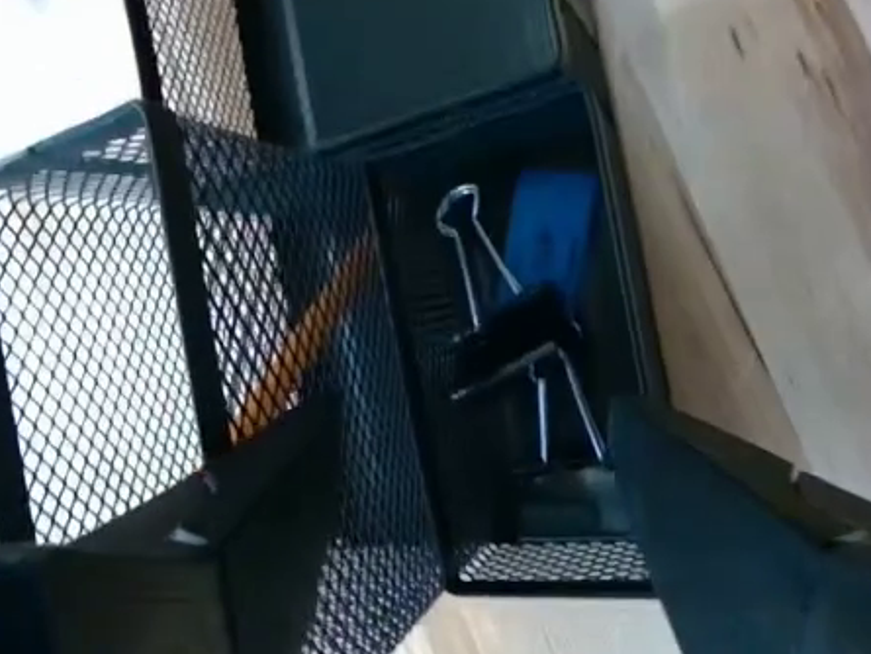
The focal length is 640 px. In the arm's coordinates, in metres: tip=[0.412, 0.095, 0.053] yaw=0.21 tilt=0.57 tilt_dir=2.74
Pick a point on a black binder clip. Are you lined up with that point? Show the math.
Black binder clip: at (509, 337)
Where the gripper would land: (577, 380)
Error right in the picture ≈ -0.017 m
Error up in the picture ≈ 0.011 m
Picture right, in the arm's axes = (cos(yaw), sin(yaw)) = (cos(0.21), sin(0.21)) = (0.978, 0.208)
Picture up, in the arm's axes = (-sin(yaw), cos(yaw)) = (-0.208, 0.978)
Move = error right · picture right + error up · picture up = -0.017 · (0.978, 0.208) + 0.011 · (-0.208, 0.978) = (-0.019, 0.007) m
Goal = tip + move = (0.412, 0.095) + (-0.019, 0.007) = (0.393, 0.102) m
Length of the move = √((-0.019)² + 0.007²) = 0.02025 m
Lined up (within 0.02 m)? 0.02025 ≥ 0.02, so no
